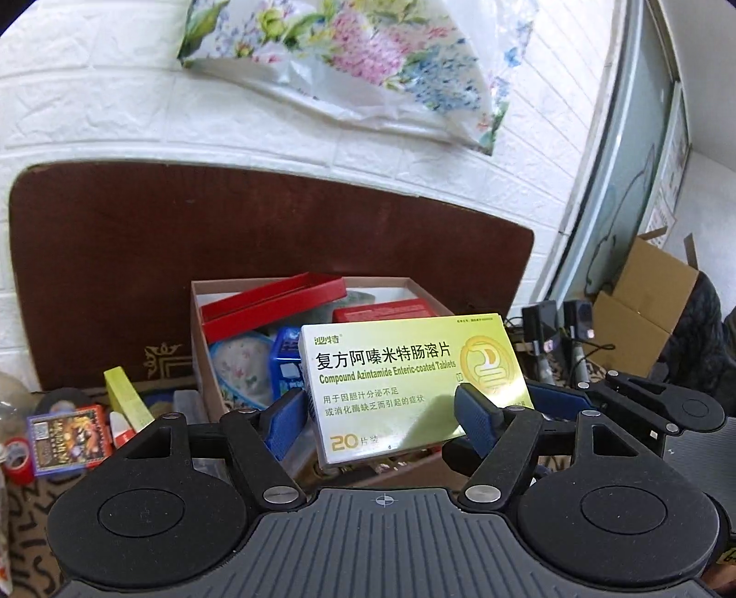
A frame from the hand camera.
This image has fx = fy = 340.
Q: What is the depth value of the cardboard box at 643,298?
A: 105.9 cm, roughly.
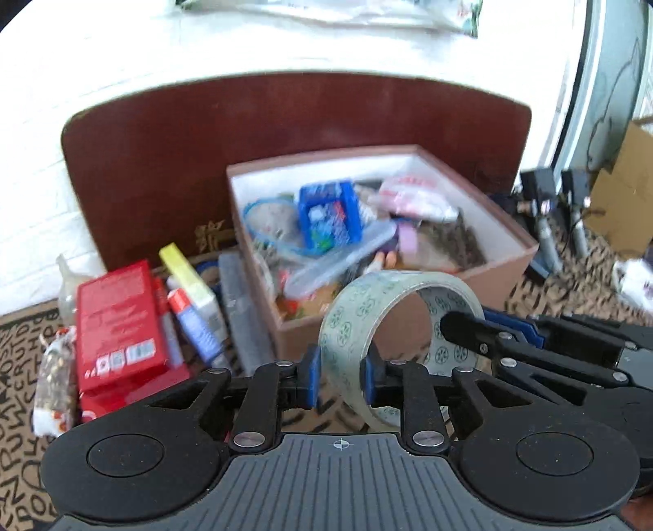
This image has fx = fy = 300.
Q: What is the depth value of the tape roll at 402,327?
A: 27.1 cm, roughly.
